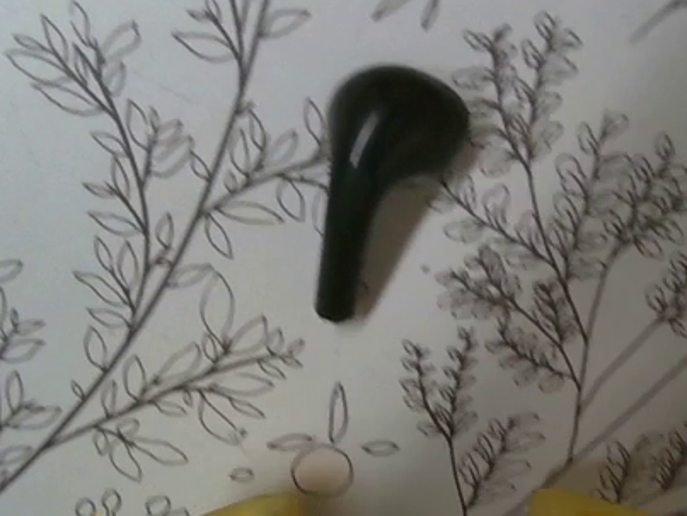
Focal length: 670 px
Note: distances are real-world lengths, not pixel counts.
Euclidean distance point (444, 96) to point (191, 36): 3.1 cm
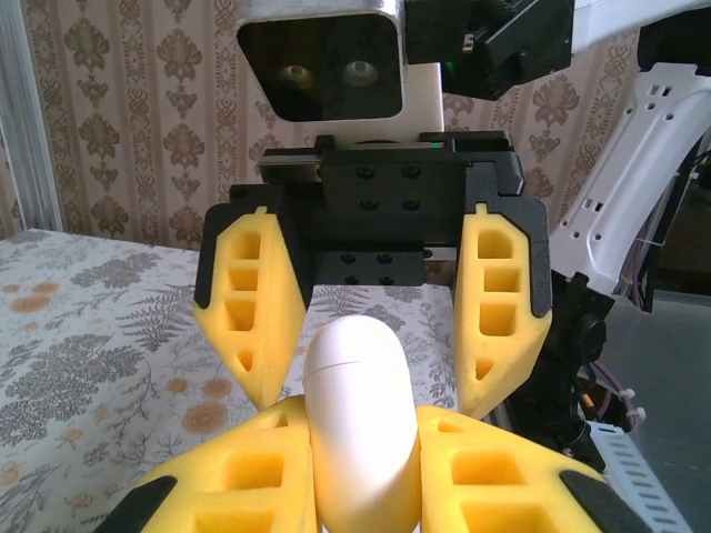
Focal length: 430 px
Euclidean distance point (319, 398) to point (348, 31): 8.3 cm
